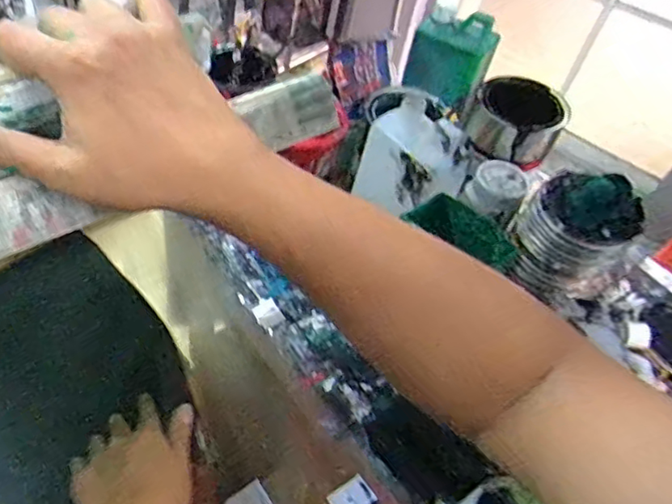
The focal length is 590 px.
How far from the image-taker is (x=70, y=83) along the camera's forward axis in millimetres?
260

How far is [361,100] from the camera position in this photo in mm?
779

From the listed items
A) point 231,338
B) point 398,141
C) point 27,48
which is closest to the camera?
point 27,48

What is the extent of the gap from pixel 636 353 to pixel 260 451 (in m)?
0.41

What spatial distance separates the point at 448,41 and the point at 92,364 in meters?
0.58

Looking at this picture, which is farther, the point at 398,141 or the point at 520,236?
the point at 520,236

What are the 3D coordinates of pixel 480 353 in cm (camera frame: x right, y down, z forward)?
(7.4, 5.4, 34.4)

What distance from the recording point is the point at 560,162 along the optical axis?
2.55m

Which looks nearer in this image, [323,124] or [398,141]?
[323,124]

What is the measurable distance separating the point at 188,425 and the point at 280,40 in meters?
1.77

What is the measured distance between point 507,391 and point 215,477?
1.135 ft

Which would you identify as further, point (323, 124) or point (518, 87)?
point (518, 87)

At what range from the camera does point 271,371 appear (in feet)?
2.18

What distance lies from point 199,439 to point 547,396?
376mm

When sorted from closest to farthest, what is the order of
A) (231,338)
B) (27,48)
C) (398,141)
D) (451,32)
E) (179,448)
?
1. (27,48)
2. (179,448)
3. (398,141)
4. (231,338)
5. (451,32)

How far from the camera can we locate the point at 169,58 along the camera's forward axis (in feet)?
0.96

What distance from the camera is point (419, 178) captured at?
62.2 centimetres

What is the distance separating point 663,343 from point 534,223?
187 mm

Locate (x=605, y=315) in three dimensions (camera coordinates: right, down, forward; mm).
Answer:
(274, 66, 702)

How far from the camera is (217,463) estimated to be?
1.921ft

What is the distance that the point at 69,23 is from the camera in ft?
0.93

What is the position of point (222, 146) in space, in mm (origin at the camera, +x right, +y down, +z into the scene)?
(-59, -54, 295)

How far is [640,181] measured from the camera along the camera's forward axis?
2414mm
